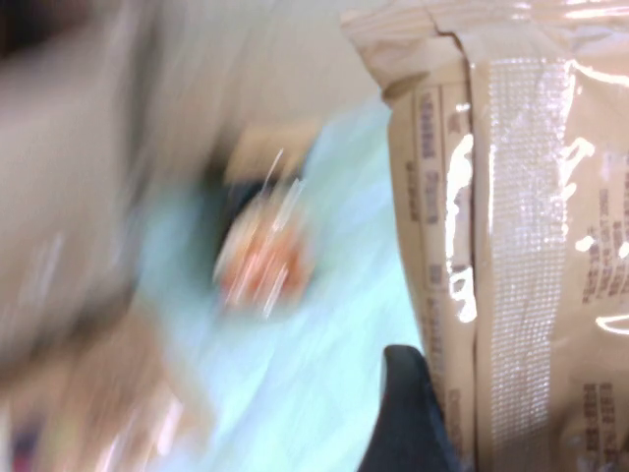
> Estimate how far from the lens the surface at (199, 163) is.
Roughly 32.4 cm from the viewpoint.
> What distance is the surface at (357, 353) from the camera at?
It's 30.0 cm away.
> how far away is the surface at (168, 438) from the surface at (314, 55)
Looks like 24.4 cm.
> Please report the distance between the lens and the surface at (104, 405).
Roughly 25.9 cm from the viewpoint.
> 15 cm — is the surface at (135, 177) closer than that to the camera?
no
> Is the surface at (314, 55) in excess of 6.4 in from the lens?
yes
